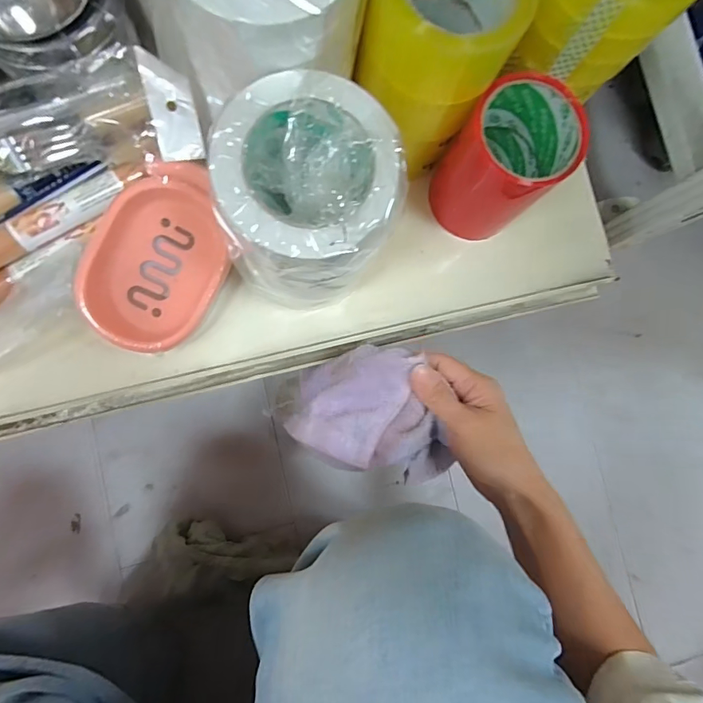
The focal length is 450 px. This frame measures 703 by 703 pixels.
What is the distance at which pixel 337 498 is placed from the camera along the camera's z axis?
553mm

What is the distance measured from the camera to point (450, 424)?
349mm

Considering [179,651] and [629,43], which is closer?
[629,43]

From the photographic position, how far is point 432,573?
196mm

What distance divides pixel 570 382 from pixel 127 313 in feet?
1.81

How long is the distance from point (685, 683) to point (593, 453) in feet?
1.23

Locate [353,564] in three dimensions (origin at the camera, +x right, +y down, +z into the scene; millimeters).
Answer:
(1, 97, 204)

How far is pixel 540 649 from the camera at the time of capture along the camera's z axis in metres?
0.21

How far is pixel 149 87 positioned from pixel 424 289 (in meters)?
0.29

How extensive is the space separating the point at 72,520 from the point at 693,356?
82.9cm

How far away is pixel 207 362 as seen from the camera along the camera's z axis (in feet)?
1.34

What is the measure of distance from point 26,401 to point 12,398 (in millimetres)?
11

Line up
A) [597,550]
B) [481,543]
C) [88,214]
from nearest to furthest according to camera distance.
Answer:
[481,543] < [88,214] < [597,550]

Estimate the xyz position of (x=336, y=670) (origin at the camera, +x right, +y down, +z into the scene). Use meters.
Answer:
(-0.006, 0.134, 0.187)

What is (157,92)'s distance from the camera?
1.124 feet

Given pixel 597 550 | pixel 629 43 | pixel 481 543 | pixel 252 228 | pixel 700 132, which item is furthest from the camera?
pixel 597 550

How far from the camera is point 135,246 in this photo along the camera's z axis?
38.1cm

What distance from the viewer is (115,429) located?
0.53 meters

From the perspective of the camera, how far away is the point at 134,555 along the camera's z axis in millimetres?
516

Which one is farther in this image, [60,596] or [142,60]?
[60,596]

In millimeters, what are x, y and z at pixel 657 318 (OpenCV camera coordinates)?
(420, -45, 613)

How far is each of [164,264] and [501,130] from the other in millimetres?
319

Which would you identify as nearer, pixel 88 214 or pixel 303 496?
pixel 88 214
